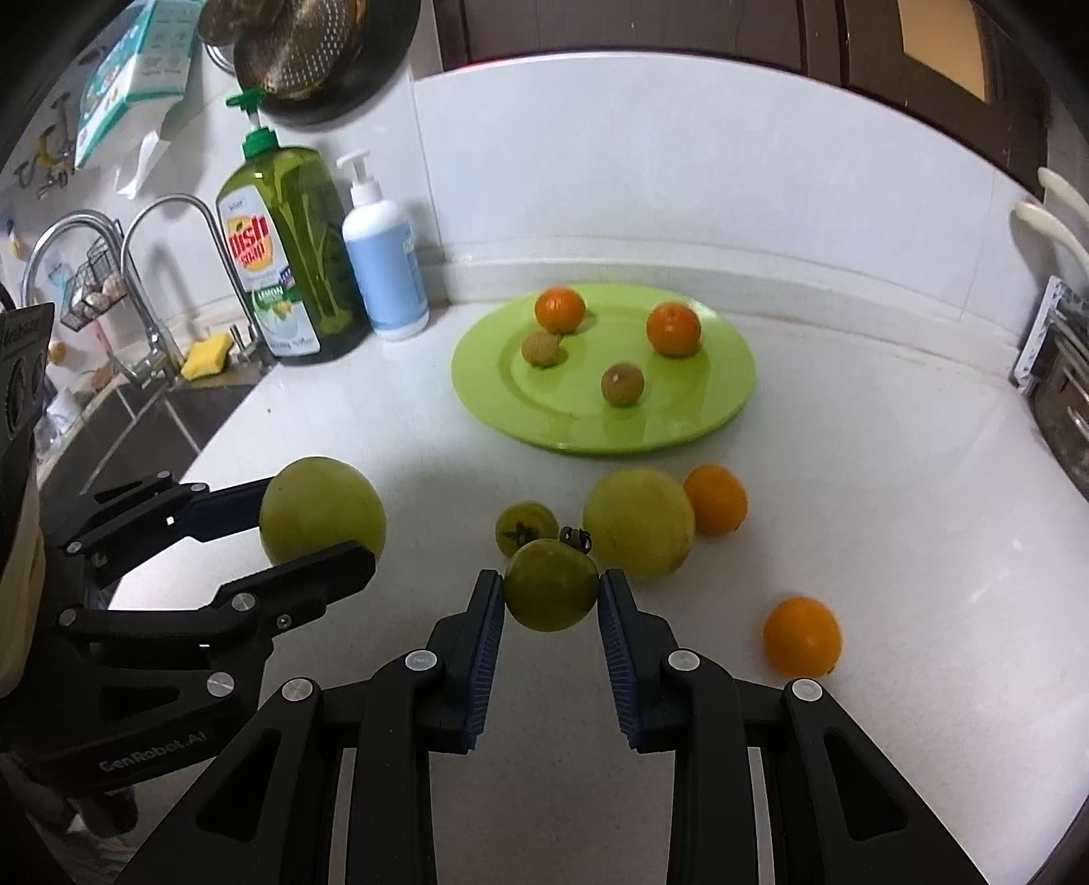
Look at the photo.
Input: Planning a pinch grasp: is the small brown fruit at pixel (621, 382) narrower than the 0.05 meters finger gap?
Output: Yes.
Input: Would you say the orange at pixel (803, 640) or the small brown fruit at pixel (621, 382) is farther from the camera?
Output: small brown fruit
